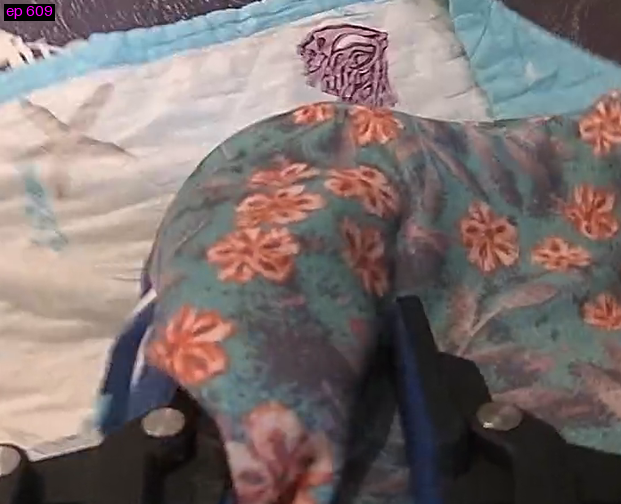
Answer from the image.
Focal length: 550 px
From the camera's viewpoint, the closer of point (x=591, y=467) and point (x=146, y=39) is point (x=591, y=467).
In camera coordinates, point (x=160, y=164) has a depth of 387 mm.
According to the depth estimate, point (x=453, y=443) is 74 mm from the camera.
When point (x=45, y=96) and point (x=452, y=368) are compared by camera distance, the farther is point (x=45, y=96).
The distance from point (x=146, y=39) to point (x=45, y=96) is 104 mm.
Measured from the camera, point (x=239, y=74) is 437 mm away.
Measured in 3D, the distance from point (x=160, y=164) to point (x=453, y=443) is 351 mm.
